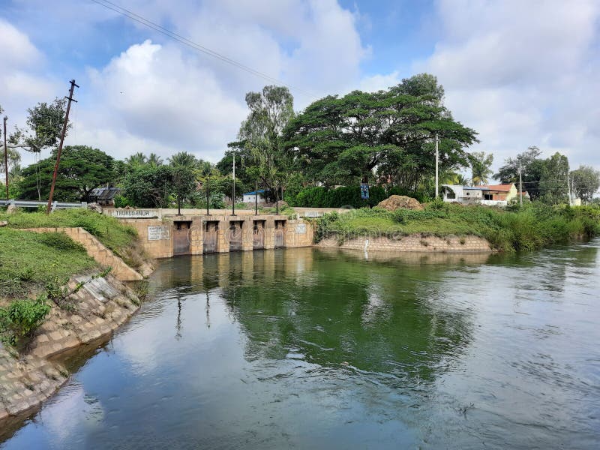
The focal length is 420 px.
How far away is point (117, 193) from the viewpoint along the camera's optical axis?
6203 cm

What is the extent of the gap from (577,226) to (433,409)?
171 feet

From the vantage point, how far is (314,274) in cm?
2634

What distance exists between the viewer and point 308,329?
1470 centimetres

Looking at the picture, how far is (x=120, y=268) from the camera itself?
69.1 feet

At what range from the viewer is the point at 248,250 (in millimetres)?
38375

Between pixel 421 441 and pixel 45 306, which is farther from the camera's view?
pixel 45 306

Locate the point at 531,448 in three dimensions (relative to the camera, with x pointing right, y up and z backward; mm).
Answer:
(4329, -4189, -7809)

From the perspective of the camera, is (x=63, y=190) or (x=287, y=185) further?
(x=287, y=185)

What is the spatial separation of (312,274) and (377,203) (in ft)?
97.4

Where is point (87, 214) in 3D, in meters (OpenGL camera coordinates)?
(-13.02, 0.67, -25.55)

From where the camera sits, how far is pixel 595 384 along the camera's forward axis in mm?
10484

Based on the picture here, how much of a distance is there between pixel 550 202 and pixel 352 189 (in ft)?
135

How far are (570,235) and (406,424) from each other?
2015 inches

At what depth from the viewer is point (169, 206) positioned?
181ft

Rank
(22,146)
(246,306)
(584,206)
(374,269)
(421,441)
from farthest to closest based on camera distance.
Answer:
(584,206)
(22,146)
(374,269)
(246,306)
(421,441)

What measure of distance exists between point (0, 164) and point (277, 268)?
197 ft

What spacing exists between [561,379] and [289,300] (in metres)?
11.1

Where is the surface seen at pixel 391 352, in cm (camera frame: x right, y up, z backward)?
(273, -383, -1250)

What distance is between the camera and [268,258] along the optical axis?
34656mm

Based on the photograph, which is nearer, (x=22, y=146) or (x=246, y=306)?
(x=246, y=306)

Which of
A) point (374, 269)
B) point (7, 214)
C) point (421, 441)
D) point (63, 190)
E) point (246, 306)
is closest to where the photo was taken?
point (421, 441)

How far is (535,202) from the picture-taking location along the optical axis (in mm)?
59375
